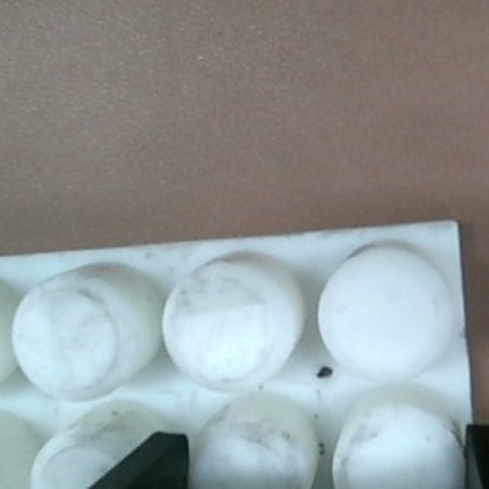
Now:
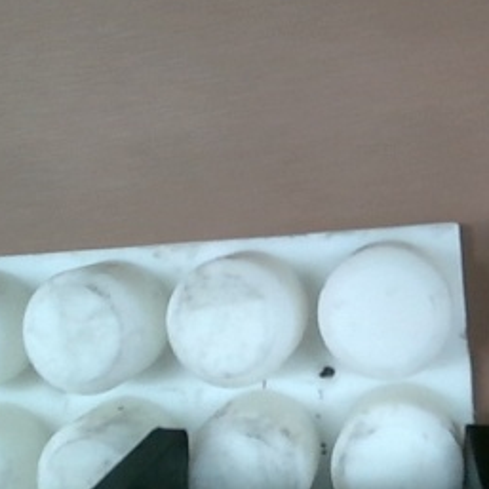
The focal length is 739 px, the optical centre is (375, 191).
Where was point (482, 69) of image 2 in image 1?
out of view
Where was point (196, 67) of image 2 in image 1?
out of view
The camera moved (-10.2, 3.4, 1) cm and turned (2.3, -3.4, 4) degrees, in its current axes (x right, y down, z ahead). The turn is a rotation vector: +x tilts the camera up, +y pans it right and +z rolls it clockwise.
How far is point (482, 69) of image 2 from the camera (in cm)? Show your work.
In image 1: out of view, so can't triangulate
Depth by eye ≈ 16.6 cm
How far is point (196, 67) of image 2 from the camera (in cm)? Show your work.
In image 1: out of view, so can't triangulate
Depth by eye ≈ 17.3 cm
